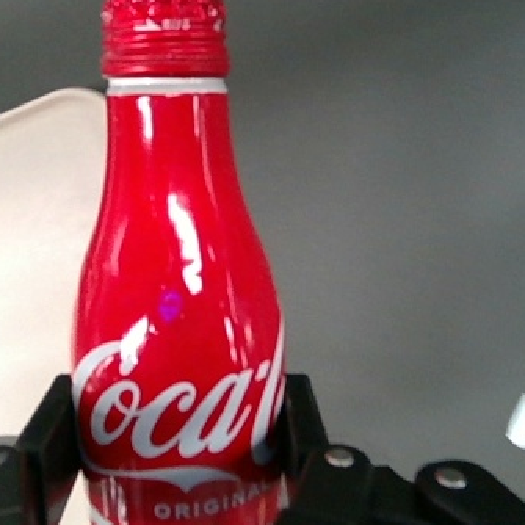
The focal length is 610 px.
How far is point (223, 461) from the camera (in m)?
0.128
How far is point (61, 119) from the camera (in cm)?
35.1
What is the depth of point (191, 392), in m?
0.125
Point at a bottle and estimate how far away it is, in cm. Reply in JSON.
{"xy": [179, 359], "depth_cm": 12.4}
